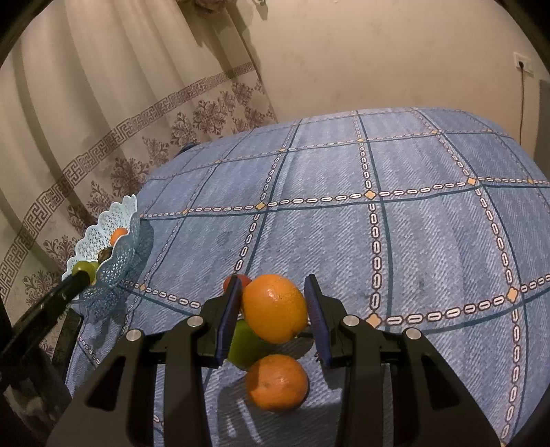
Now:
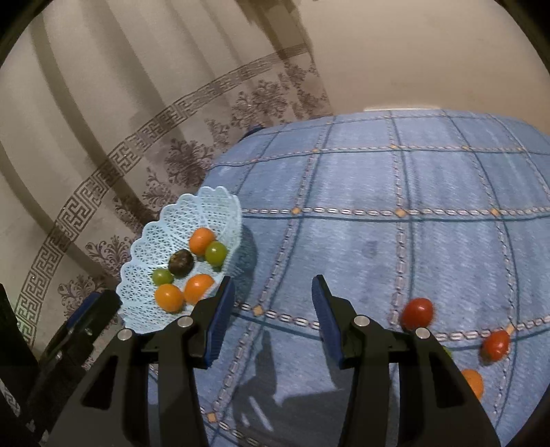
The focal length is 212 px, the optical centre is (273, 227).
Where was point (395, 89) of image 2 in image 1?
[339, 101]
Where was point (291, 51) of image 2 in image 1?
[239, 70]
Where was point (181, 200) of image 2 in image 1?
[112, 208]
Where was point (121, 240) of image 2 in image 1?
[69, 239]
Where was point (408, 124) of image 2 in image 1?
[310, 128]
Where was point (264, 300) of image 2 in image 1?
[147, 279]
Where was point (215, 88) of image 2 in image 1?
[156, 111]
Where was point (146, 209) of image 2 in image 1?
[91, 216]
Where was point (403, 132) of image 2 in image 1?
[300, 136]
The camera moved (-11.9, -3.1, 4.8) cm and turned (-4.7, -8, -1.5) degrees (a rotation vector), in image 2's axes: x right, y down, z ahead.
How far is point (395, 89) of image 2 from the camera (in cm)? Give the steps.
In image 1: (339, 101)
Lens distortion: too large to triangulate
Depth by eye ≈ 71.3 cm
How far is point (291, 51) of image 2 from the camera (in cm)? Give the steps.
In image 1: (239, 70)
Lens distortion: too large to triangulate
Depth by eye ≈ 72.4 cm
